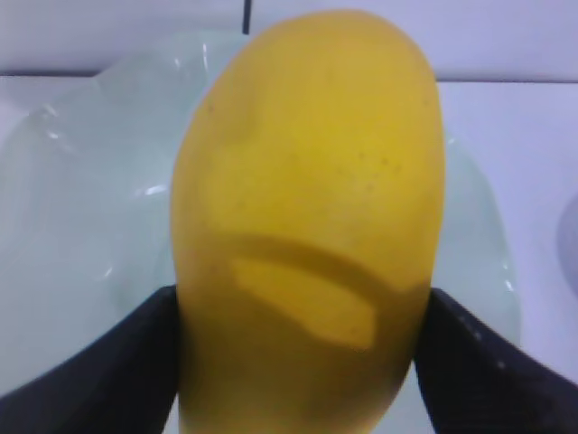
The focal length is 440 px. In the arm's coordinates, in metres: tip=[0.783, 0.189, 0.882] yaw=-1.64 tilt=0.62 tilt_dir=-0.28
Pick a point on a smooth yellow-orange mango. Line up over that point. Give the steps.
Smooth yellow-orange mango: pixel (302, 216)
Going straight down, the gripper lands at: (297, 317)
Error right in the picture ≈ -0.006 m
Error up in the picture ≈ 0.020 m
Picture right, in the arm's axes = (cos(yaw), sin(yaw)) = (cos(-1.64), sin(-1.64)) = (-0.069, -0.998)
Picture up, in the arm's axes = (-sin(yaw), cos(yaw)) = (0.998, -0.069)
Move = error right × picture right + error up × picture up = -0.006 × (-0.069, -0.998) + 0.020 × (0.998, -0.069) = (0.020, 0.005) m
Goal = tip + move = (0.783, 0.189) + (0.020, 0.005) = (0.803, 0.194) m
Distance to move = √(0.020² + 0.005²) = 0.021 m
Lined up already (within 0.02 m)? 0.021 ≥ 0.02, so no
